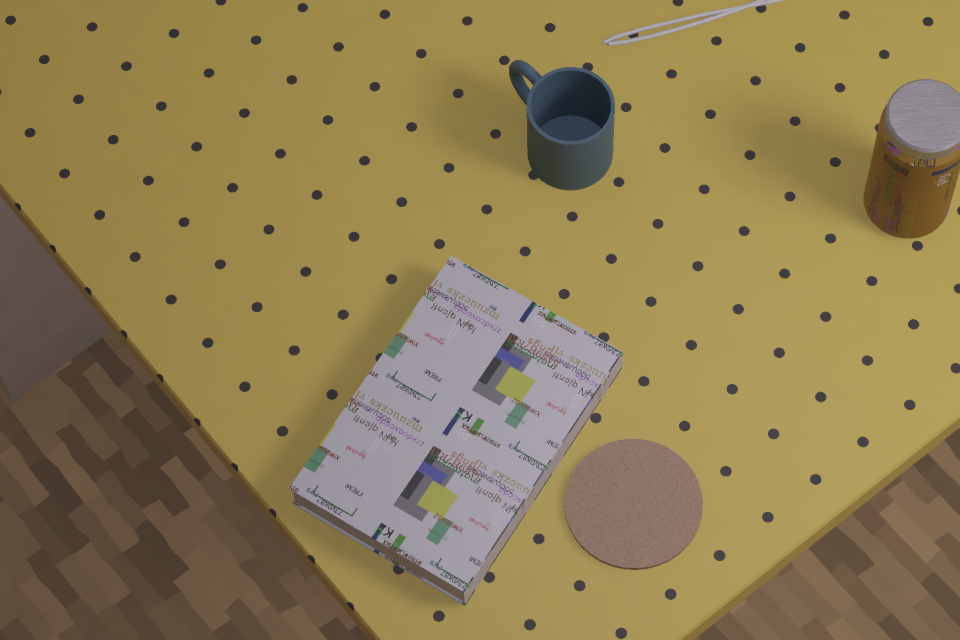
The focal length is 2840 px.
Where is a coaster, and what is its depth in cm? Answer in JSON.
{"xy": [633, 504], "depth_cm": 209.6}
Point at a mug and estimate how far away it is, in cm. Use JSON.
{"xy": [566, 124], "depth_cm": 222.9}
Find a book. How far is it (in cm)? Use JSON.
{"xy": [457, 429], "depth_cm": 209.5}
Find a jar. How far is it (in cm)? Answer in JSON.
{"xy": [915, 160], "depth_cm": 207.1}
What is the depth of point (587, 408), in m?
2.11
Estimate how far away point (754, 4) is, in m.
2.27
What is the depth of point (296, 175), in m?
2.22
